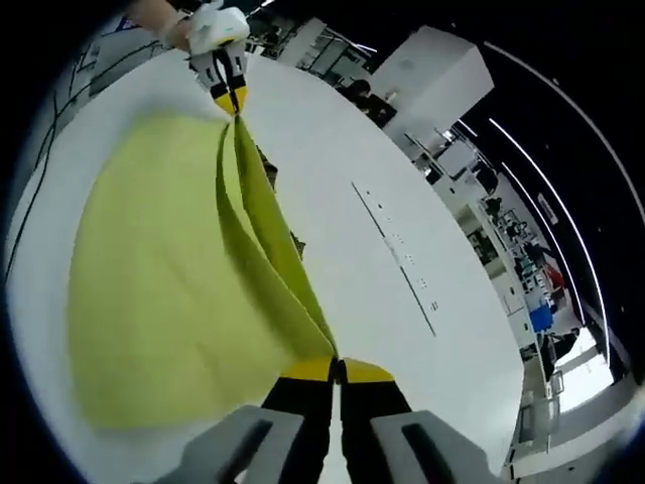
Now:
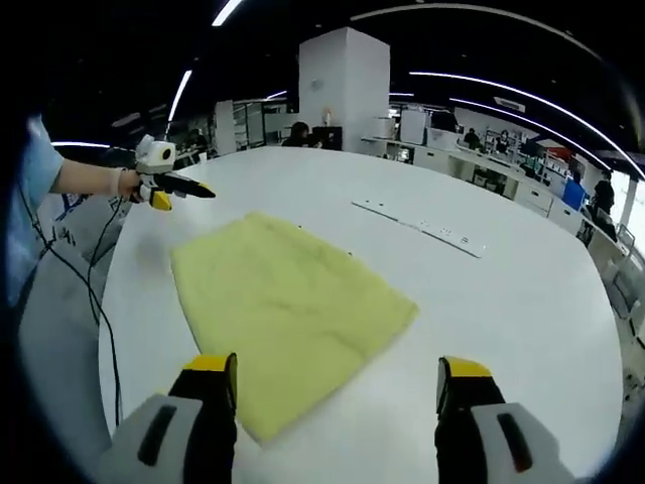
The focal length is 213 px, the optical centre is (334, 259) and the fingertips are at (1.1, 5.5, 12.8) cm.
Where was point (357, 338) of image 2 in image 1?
[231, 375]
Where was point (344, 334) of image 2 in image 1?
[219, 360]
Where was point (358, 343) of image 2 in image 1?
[229, 383]
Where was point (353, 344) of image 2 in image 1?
[222, 381]
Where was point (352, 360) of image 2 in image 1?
[209, 401]
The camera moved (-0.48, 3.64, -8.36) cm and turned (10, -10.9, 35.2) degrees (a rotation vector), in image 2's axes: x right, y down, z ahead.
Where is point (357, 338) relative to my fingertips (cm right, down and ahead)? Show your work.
Same point in image 1: (231, 375)
Lens distortion: too large to triangulate
Estimated depth: about 18.8 cm
Right of the camera: about 2.1 cm
Down from the camera: about 7.4 cm
From the fingertips = (right, down, depth) - fingertips = (2.1, 7.4, 18.8) - (1.1, 5.5, 12.8) = (1.0, 1.9, 6.0) cm
Between the fingers? no
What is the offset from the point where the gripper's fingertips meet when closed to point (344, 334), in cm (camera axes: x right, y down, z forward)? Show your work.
Same point in image 1: (219, 360)
Lens distortion: too large to triangulate
Estimated depth: about 19.2 cm
Right of the camera: about 0.9 cm
Down from the camera: about 7.1 cm
From the fingertips = (right, down, depth) - fingertips = (0.9, 7.1, 19.2) - (1.1, 5.5, 12.8) = (-0.2, 1.6, 6.4) cm
Between the fingers? no
